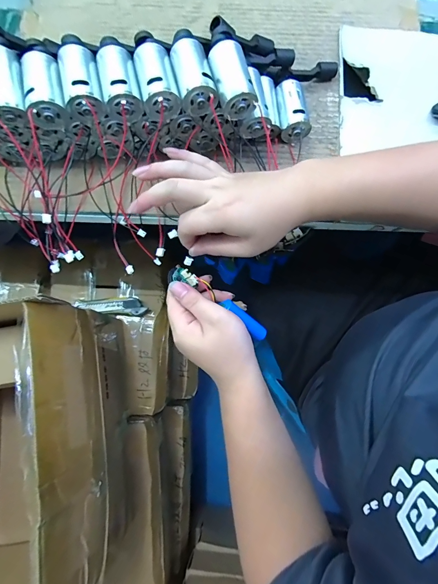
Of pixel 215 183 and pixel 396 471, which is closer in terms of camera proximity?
pixel 396 471

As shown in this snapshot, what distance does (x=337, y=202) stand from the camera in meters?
0.270

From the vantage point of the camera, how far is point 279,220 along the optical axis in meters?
0.271

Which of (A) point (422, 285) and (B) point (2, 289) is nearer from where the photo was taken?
(A) point (422, 285)

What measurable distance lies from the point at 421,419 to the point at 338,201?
0.624ft

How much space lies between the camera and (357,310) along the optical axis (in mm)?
463

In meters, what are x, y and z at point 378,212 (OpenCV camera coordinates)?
(0.151, -0.076, 0.278)

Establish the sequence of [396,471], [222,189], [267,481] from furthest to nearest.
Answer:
1. [267,481]
2. [222,189]
3. [396,471]

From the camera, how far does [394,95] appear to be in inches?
16.28

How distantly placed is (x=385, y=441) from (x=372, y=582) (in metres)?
0.087

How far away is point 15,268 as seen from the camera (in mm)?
608

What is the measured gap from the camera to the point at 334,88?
0.375 m

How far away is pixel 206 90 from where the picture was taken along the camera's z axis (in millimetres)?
274

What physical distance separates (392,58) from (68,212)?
467 millimetres

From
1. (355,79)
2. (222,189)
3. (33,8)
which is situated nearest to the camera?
(222,189)

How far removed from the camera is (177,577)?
2.277 ft

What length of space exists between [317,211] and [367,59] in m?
0.300

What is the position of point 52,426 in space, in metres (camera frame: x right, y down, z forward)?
(-0.177, 0.142, 0.335)

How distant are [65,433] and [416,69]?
632 millimetres

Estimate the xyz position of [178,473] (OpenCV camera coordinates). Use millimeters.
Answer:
(-93, 419, 724)

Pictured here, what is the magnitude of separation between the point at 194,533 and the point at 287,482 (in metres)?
0.665

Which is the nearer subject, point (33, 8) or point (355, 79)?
point (355, 79)

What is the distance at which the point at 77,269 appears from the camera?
0.608 metres
